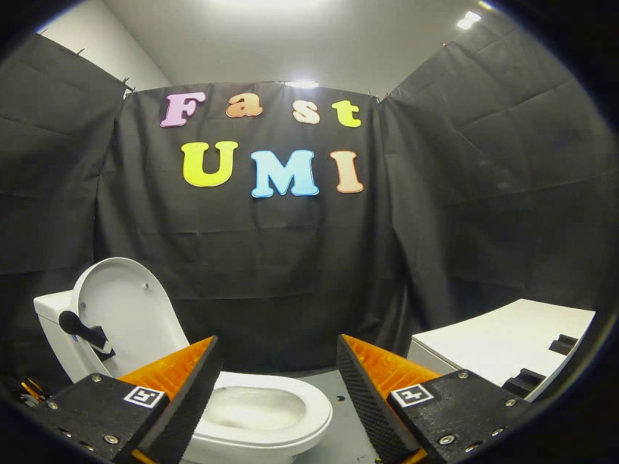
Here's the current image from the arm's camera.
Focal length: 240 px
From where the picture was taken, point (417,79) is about 40 inches away.
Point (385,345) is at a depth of 44 inches.
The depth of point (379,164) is 54 inches.
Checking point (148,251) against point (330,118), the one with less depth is point (148,251).
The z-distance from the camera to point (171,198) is 43 inches.
